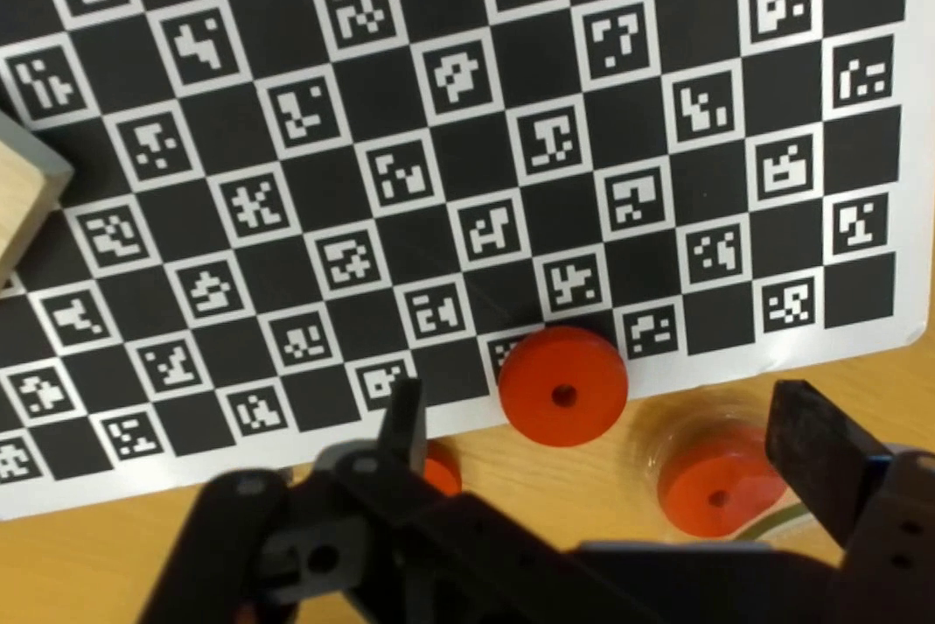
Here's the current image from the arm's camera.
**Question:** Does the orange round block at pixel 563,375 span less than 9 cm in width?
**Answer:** yes

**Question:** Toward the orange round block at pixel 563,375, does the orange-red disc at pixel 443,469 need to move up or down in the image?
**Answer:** up

